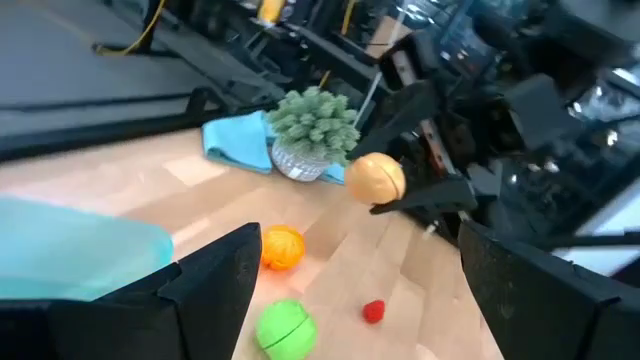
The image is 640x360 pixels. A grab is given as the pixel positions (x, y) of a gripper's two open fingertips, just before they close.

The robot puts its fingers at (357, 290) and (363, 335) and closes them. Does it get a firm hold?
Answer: No

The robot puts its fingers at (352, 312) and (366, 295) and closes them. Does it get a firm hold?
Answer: No

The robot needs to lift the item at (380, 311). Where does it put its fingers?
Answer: [[358, 300], [385, 330]]

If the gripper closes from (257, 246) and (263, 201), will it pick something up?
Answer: No

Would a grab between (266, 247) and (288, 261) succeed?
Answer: No

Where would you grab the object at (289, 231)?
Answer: [[251, 237], [304, 271]]

